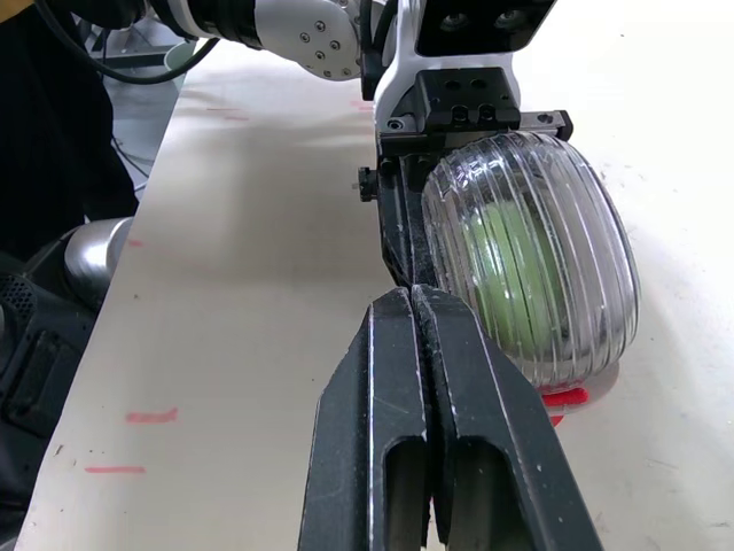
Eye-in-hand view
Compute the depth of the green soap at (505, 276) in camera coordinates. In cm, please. Roughly 10.0 cm.
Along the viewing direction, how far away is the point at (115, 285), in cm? 21.6 cm, roughly.
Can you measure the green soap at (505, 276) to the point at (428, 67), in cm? ~9.6 cm
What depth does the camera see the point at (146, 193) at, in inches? About 10.0 in.
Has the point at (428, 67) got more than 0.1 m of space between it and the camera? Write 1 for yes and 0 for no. 1
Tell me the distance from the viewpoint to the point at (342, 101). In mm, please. The point at (342, 101) sits about 310 mm away.
